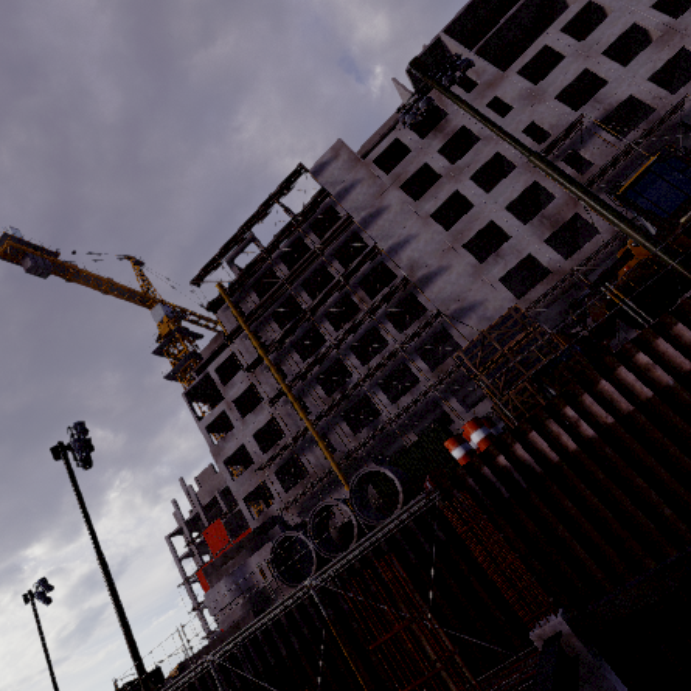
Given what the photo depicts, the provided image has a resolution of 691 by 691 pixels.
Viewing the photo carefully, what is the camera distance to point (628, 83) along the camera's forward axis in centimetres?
3782

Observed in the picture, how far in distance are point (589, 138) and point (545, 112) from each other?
4.00m

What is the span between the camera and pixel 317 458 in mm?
41323

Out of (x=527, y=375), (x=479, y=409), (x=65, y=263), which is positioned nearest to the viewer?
(x=527, y=375)

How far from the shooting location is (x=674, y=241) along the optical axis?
16.4 m

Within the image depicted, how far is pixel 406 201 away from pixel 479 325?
12587 mm

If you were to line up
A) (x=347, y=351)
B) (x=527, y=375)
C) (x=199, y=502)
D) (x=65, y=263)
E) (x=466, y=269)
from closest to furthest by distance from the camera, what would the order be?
(x=527, y=375) < (x=466, y=269) < (x=347, y=351) < (x=65, y=263) < (x=199, y=502)

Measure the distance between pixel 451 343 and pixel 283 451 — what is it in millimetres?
17437

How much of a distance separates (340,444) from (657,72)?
3557cm

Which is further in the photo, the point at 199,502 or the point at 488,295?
the point at 199,502

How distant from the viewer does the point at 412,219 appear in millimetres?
42403

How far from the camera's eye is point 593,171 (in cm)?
3745

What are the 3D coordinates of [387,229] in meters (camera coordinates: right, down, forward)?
(3.34, -9.84, 43.17)

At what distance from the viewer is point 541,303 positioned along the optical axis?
36.9 metres

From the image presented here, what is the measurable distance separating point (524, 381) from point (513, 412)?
0.90 m

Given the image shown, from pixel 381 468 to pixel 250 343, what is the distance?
33406 mm

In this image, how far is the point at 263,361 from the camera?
45.1 meters

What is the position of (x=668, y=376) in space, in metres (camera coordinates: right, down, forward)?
(7.24, 0.73, 12.22)

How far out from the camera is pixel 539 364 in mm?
14234

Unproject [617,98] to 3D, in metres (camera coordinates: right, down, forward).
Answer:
(18.86, -17.34, 37.88)

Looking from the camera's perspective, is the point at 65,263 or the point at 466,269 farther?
the point at 65,263

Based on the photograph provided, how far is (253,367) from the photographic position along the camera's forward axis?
44.9 m
